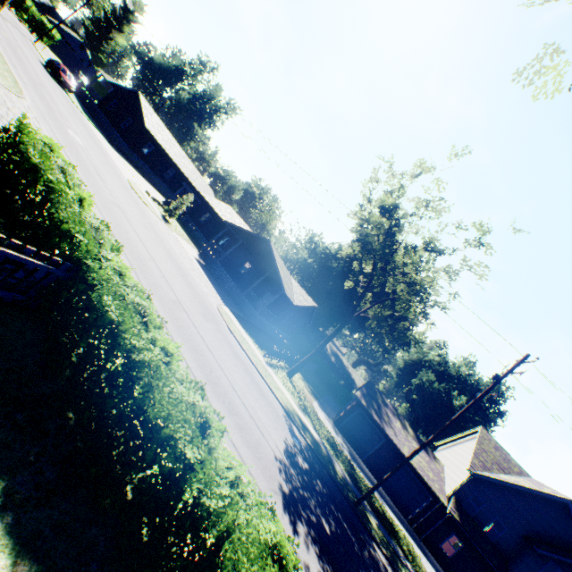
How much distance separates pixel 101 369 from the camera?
4828mm

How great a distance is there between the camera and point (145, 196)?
27094 mm

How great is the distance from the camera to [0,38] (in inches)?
864

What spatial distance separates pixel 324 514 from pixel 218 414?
9.03m

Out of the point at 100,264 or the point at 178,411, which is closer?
the point at 178,411

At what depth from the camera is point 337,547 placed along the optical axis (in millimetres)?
9906

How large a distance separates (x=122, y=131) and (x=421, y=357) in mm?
66430

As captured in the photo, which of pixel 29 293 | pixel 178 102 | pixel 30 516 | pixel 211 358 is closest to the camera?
pixel 30 516

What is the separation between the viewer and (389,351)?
57.6 m

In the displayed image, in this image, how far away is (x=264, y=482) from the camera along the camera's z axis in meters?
8.87

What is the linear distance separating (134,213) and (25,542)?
746 inches

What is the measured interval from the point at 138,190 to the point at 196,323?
18558 mm

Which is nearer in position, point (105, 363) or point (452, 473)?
point (105, 363)

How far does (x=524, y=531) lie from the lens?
73.9ft

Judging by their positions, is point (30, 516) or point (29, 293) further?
point (29, 293)

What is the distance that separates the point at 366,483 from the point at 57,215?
24.2 m

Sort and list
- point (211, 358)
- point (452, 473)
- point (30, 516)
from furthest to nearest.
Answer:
point (452, 473) → point (211, 358) → point (30, 516)

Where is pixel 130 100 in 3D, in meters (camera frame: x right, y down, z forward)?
(-20.98, -25.09, 38.69)

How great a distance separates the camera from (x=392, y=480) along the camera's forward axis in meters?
25.4

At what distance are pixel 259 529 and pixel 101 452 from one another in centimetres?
265

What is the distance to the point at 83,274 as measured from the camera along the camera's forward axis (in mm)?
5496

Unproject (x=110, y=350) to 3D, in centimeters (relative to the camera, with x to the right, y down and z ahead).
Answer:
(-302, 111, 491)

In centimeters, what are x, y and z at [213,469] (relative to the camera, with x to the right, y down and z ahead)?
(-108, 272, 424)
